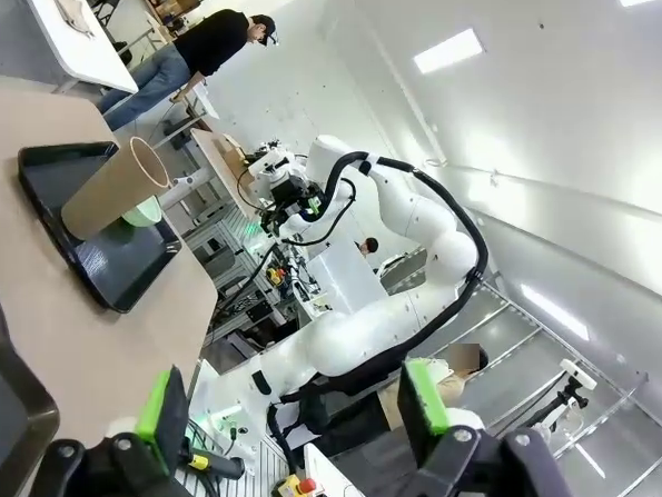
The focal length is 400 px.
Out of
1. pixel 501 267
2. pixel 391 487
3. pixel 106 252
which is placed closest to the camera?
pixel 106 252

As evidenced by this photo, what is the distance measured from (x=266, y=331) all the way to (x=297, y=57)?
3942 millimetres

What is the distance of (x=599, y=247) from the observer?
8.058 feet

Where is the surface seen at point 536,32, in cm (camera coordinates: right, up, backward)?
(124.2, 129.9, -196.7)

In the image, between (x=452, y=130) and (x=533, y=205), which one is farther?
(x=452, y=130)

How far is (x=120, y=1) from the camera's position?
3.343 meters

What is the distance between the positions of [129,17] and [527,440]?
4645mm

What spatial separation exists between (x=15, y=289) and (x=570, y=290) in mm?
3849

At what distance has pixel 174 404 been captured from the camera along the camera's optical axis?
0.118 m

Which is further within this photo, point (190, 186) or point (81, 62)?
point (190, 186)

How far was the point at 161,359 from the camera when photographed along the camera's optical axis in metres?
0.576

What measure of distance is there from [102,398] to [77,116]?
2.034 ft

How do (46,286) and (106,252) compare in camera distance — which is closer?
(46,286)

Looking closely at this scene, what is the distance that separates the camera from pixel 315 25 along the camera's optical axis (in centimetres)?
498.3

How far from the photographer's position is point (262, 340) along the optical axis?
2.975 metres

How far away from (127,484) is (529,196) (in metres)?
3.525

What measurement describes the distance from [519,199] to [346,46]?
10.748ft

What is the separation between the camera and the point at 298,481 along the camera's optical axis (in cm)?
93.5

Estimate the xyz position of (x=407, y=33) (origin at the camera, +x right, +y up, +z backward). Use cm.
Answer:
(76.2, 210.9, -354.1)

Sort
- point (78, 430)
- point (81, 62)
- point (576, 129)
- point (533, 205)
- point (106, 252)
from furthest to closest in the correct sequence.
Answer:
point (533, 205)
point (576, 129)
point (81, 62)
point (106, 252)
point (78, 430)

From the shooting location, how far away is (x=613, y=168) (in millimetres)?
1962

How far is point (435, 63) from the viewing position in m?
3.409

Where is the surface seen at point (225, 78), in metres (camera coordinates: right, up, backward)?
(-1.457, 2.372, -5.147)
